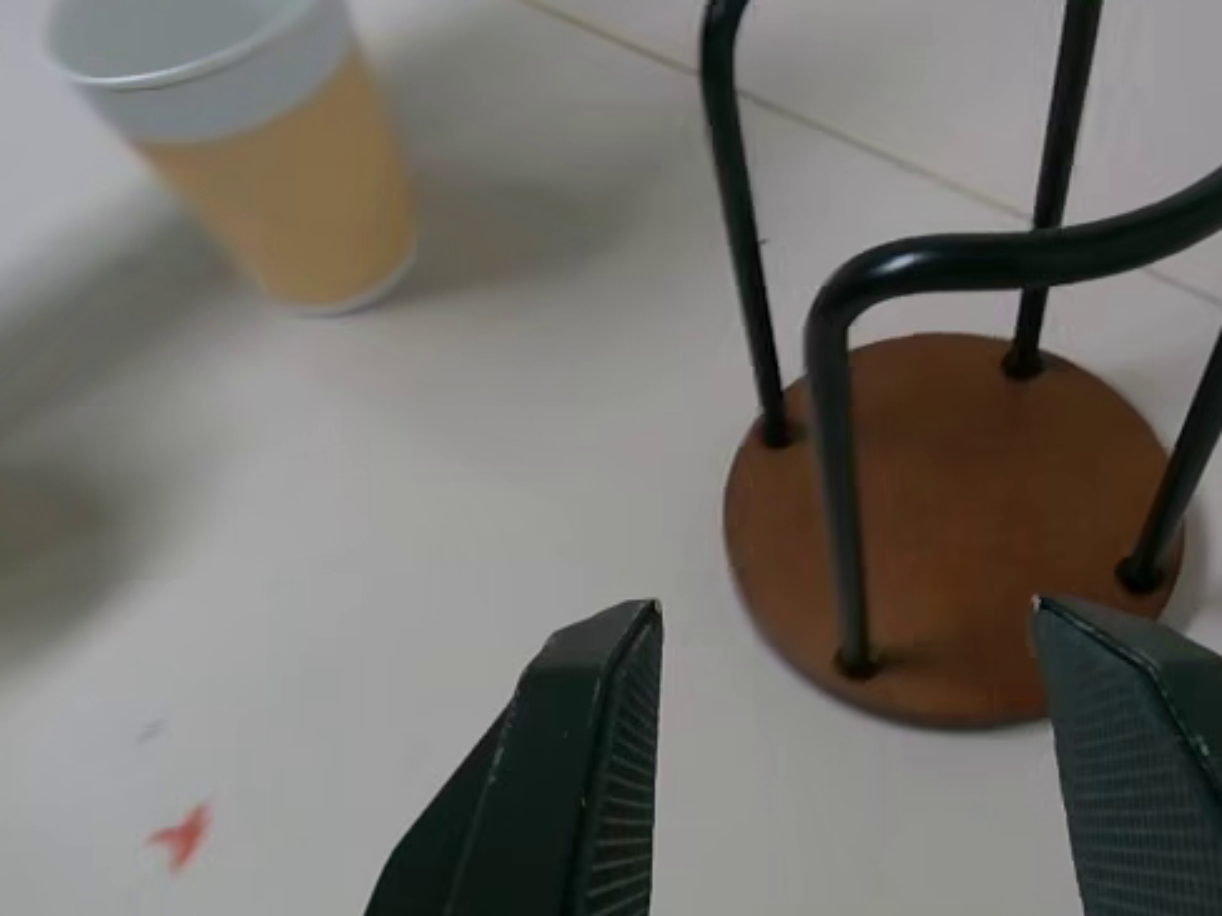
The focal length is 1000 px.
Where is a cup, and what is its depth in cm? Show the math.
Position in the image: (304, 136)
Edges: (175, 189), (349, 26)
Size in pixels = sqrt((349 - 175)**2 + (189 - 26)**2) = 238 px
True size ~ 6.2 cm
Depth = focal length * true size / size in pixels = 1000 * 6.2 / 238 = 26.1 cm
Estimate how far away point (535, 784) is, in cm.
6.8
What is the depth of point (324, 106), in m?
0.248
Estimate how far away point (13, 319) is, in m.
0.318
